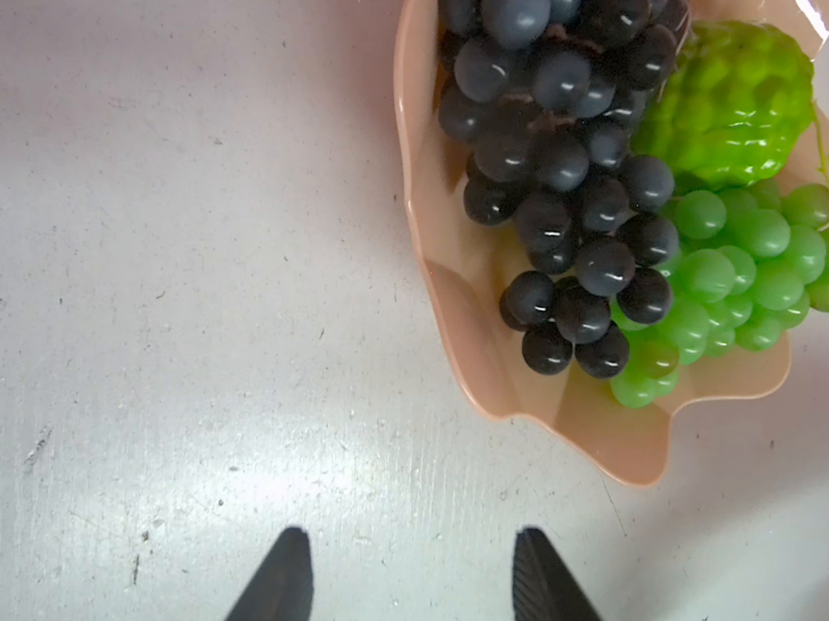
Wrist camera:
In a per-half count of items, which half's total, left or right, does the bumpy lime-green ball add to?
Options: right | left
right
After giving the photo a quarter turn to the right, is the gripper below or above the bumpy lime-green ball?
Options: below | above
above
